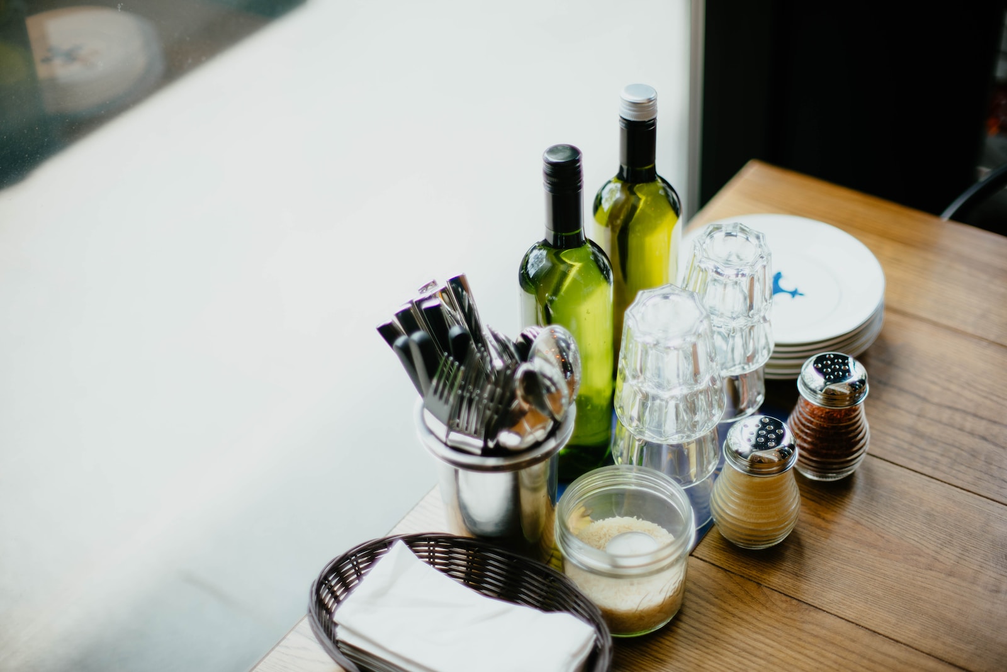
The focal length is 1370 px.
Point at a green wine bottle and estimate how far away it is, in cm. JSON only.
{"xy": [573, 305], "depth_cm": 104.4}
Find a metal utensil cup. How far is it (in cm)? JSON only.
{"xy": [501, 490], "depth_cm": 97.6}
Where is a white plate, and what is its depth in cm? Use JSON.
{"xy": [818, 279], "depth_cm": 128.5}
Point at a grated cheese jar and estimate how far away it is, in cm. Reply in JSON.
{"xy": [627, 545], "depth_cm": 100.1}
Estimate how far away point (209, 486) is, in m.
1.307
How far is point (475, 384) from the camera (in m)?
0.935
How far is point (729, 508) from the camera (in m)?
1.051
